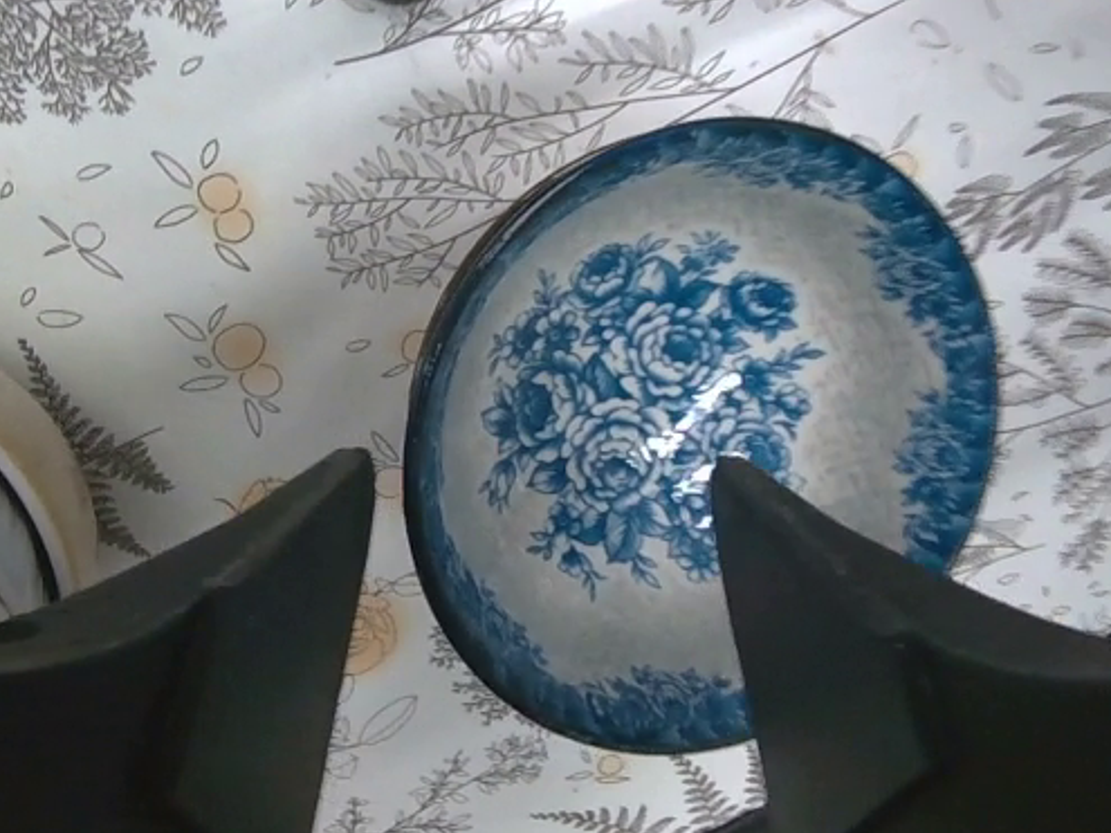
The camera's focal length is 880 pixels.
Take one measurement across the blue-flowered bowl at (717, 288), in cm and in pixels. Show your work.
Actual size ≈ 11.6 cm
Edges: (445, 630), (935, 212)
Apparent size = √((935 - 445)² + (630 - 212)²) = 644 px
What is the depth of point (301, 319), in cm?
21.4
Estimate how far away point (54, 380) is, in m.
0.208
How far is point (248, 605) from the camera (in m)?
0.092
